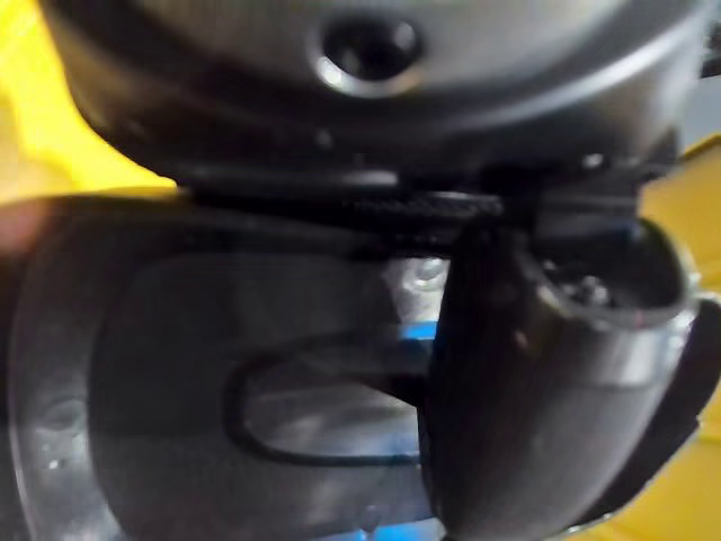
The surface at (193, 322) and the surface at (599, 442) sit about 7.5 centimeters from each other.
Along the camera's viewing axis, the surface at (531, 420) is 5.2 centimeters out.
In camera coordinates, the surface at (153, 397) has a depth of 7.1 centimeters.
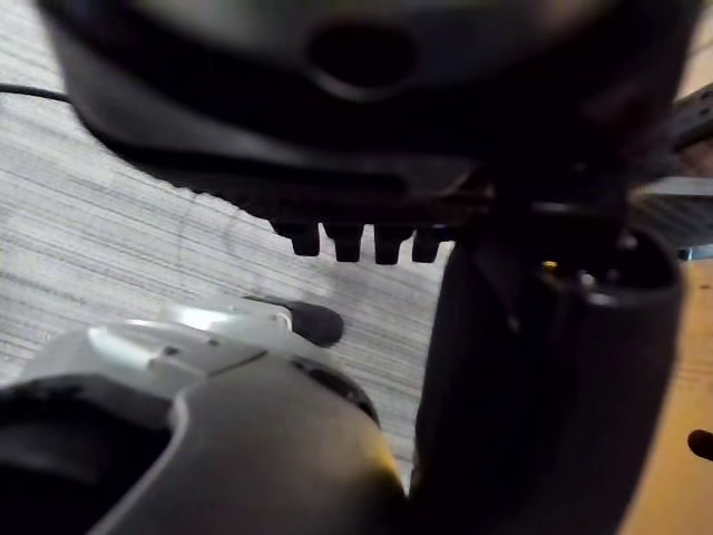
The surface at (331, 320) and the surface at (681, 360) sit about 47.7 centimeters from each other.
Along the camera's viewing axis, the surface at (681, 360) is 39.5 centimeters out.
In camera coordinates, the surface at (334, 448) has a depth of 8.6 centimeters.
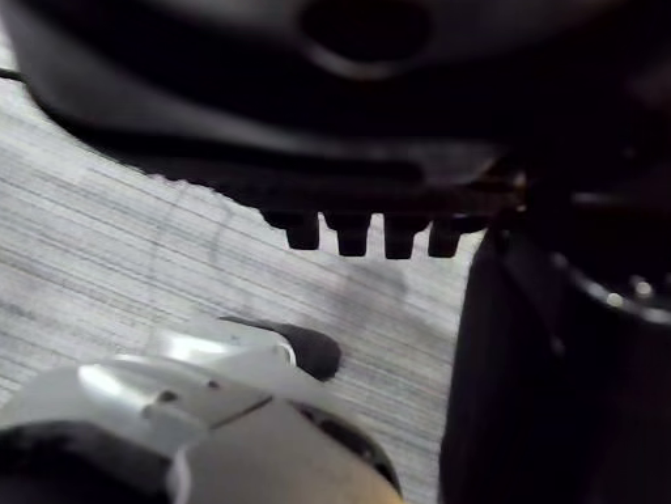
The surface at (453, 288) and the surface at (32, 393) sit about 59.9 centimeters from each other.
Along the camera's viewing axis, the surface at (275, 401) is 9.5 centimeters out.
In camera coordinates, the surface at (305, 257) has a depth of 60.1 centimeters.
